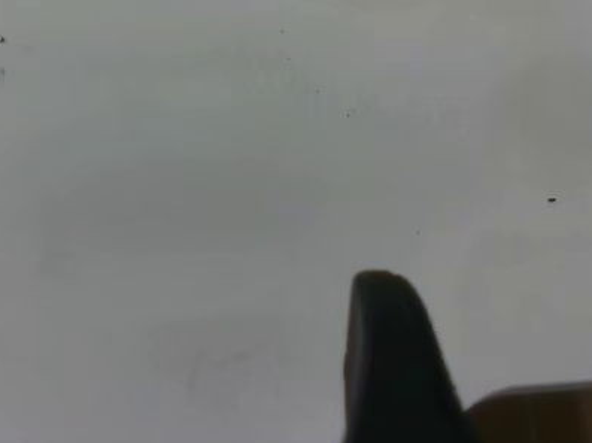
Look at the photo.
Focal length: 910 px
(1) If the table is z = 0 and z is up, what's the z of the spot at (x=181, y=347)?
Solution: ~0.0cm.
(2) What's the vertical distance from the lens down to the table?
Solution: ~43.0cm.
